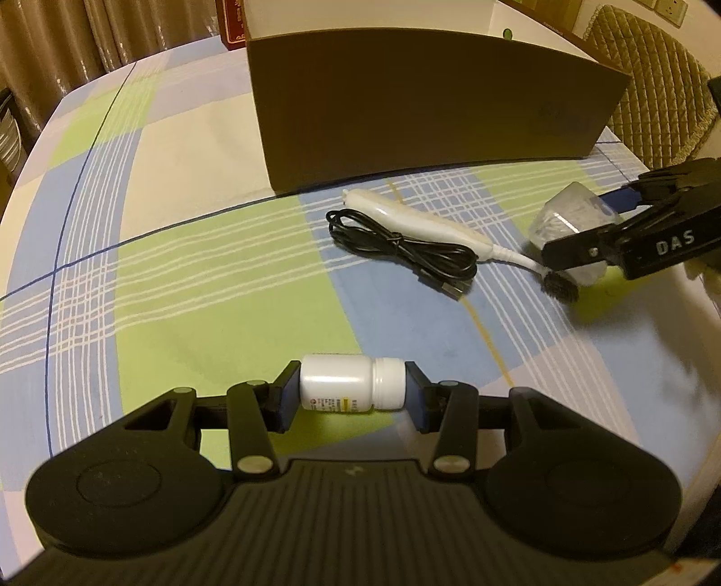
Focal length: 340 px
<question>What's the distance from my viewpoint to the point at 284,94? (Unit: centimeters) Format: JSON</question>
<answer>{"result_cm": 16.8}</answer>
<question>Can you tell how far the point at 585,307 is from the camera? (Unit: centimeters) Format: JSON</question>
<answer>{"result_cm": 19.9}</answer>
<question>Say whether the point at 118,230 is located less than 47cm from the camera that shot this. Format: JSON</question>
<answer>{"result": true}</answer>
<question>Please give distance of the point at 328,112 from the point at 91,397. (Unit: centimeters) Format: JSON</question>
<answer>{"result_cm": 23.4}</answer>
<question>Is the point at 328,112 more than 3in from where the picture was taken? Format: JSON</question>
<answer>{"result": true}</answer>
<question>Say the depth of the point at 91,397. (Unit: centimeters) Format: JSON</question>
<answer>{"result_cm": 15.4}</answer>
